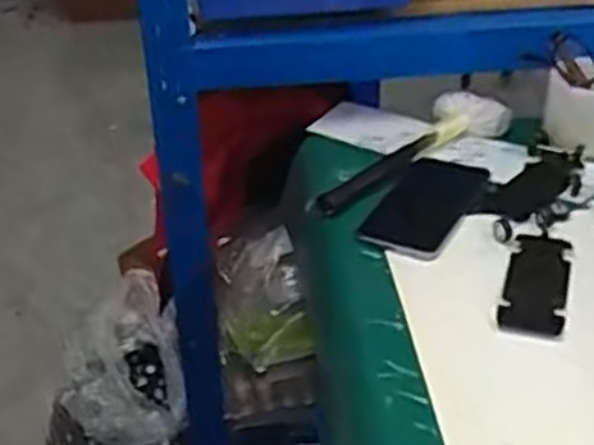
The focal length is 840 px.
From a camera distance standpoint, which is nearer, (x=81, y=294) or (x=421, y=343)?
(x=421, y=343)

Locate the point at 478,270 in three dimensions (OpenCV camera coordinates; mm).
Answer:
(147, 39, 693)

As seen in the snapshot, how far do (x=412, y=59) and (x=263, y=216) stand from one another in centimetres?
25.9

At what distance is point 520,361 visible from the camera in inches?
24.00

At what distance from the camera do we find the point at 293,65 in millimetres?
905

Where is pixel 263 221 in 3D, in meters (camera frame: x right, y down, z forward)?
(-0.042, -0.001, 1.027)

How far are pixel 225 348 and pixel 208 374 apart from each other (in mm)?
73

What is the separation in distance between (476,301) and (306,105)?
0.471 m

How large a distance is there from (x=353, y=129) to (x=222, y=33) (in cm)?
17.5

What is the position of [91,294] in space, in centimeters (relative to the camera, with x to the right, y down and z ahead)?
(-47.0, 16.6, 189.1)

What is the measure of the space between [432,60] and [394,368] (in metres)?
0.437

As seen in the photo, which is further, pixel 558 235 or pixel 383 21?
pixel 383 21

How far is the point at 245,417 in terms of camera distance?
117.6 centimetres

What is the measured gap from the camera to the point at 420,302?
0.666 metres

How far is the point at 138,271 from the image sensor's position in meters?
1.484

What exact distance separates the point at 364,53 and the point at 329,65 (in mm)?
39

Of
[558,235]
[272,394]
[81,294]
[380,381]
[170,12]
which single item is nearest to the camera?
[380,381]

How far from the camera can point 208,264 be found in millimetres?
1054

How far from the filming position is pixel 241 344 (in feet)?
3.361

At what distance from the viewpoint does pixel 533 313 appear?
64.4 centimetres

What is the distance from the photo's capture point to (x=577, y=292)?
2.182 ft

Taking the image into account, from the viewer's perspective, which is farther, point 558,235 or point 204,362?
point 204,362

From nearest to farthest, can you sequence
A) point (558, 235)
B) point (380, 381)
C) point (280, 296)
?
point (380, 381), point (558, 235), point (280, 296)
